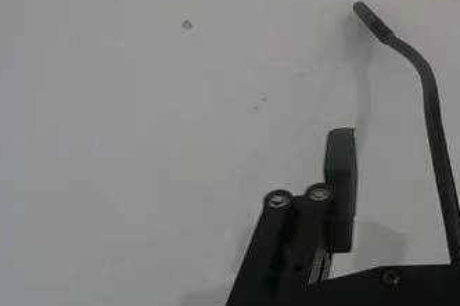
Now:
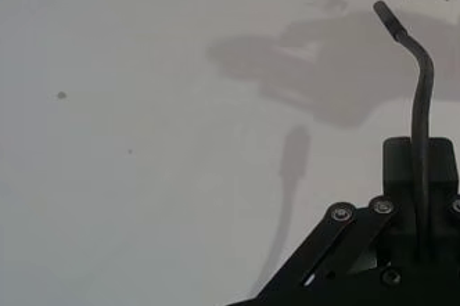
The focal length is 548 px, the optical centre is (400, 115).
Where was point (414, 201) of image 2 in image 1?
moved
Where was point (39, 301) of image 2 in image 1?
[147, 267]
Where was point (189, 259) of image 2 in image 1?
hidden
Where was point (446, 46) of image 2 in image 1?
out of view
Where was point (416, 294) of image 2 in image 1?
on the gripper
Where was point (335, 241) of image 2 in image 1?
on the gripper
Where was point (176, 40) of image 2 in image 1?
out of view
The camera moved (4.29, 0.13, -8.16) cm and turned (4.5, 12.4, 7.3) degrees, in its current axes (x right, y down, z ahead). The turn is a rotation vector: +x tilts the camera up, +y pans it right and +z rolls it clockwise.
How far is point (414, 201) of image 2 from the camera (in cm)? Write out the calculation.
Same point in image 1: it moved, so can't triangulate
Depth by eye ≈ 15.4 cm
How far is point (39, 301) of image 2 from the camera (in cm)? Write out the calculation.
Same point in image 1: (147, 267)
Lens distortion: too large to triangulate
Depth by eye ≈ 27.3 cm
